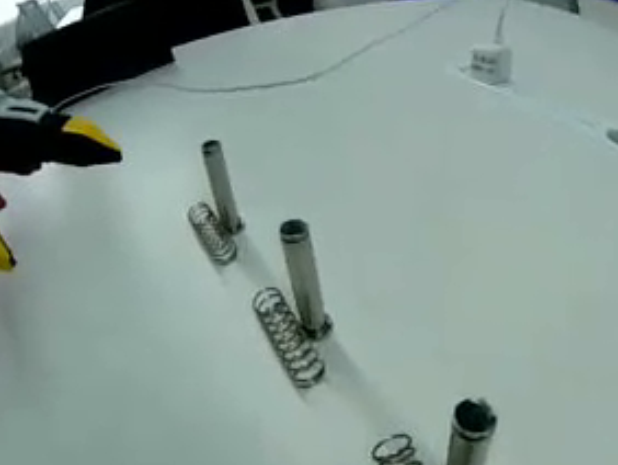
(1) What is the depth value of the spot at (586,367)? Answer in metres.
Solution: It's roughly 0.164 m from the lens.
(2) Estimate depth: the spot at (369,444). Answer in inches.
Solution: Looks like 6.2 in.
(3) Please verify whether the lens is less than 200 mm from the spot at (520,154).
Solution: no
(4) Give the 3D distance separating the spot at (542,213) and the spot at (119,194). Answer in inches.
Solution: Just about 12.0 in.
